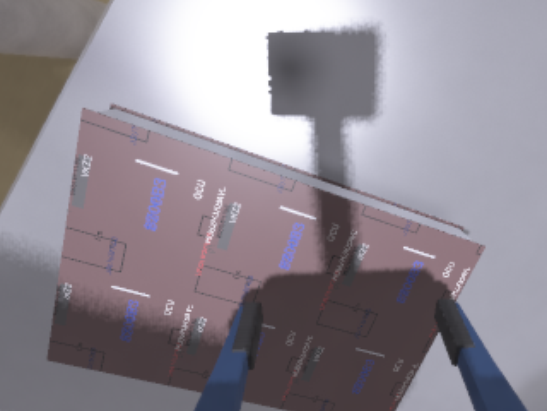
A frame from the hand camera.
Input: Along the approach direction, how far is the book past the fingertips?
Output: 0.016 meters
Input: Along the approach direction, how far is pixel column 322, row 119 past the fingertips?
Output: 0.051 meters
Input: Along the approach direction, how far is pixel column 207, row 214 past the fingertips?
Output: 0.017 meters
